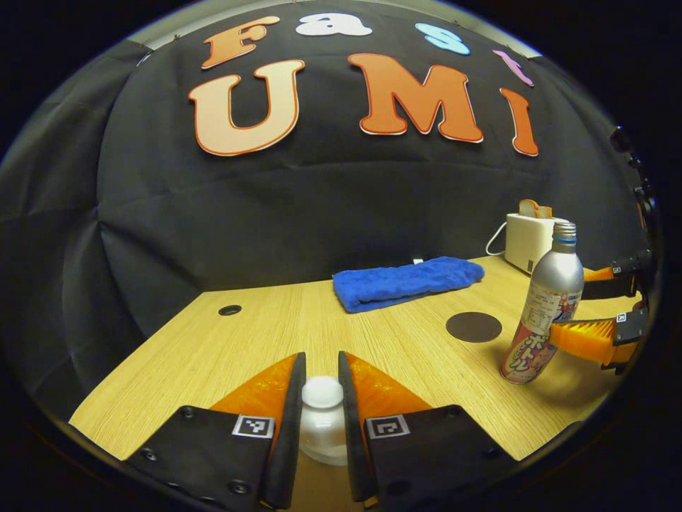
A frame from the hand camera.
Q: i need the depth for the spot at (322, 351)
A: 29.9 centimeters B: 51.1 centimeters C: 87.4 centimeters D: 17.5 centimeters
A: A
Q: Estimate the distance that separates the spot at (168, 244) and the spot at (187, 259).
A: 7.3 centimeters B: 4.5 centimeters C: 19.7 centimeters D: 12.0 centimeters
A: A
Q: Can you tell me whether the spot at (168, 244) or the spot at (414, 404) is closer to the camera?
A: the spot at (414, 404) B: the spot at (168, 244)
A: A
